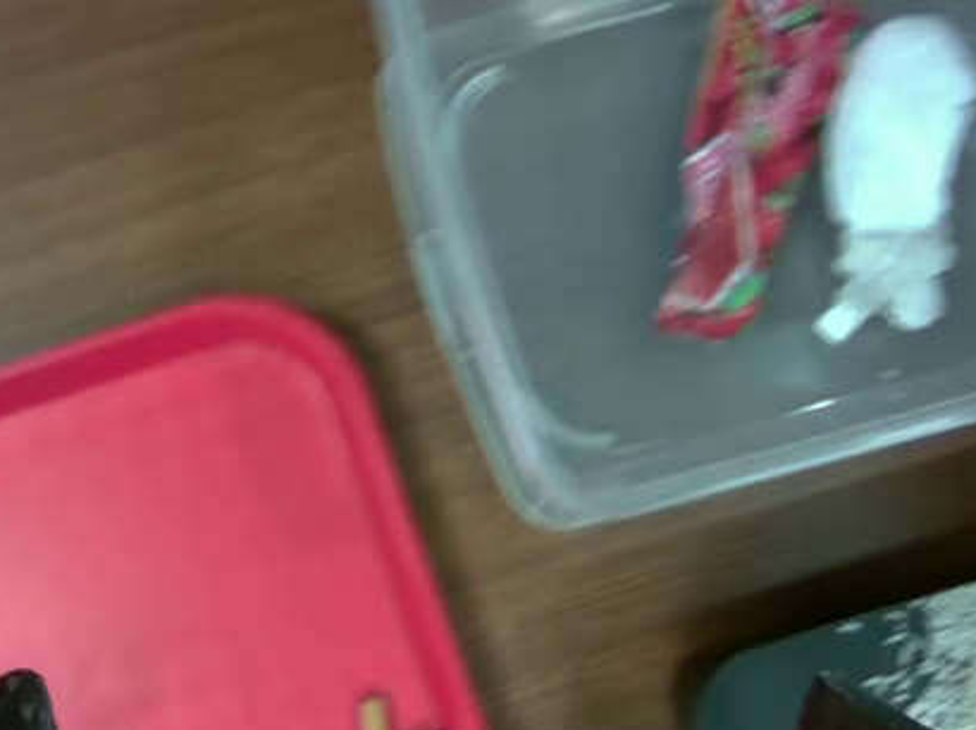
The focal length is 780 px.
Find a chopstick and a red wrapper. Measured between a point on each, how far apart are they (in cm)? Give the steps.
Chopstick: pixel (373, 707), depth ≈ 26.4 cm
Red wrapper: pixel (781, 39), depth ≈ 27.5 cm
Difference across the image ≈ 27.6 cm
Depth difference = 27.5 - 26.4 = 1.1 cm
Straight-line distance = √(difference across the image² + depth difference²) = √(27.6² + 1.1²) = 27.6 cm
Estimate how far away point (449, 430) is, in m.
0.281
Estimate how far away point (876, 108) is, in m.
0.261
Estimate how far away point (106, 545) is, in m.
0.272
